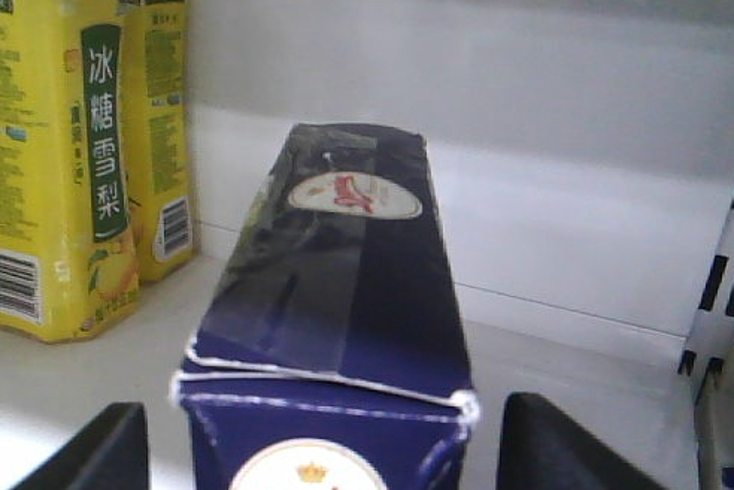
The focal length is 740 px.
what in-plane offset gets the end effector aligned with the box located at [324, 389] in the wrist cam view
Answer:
Right by 0.000 m, up by 0.020 m
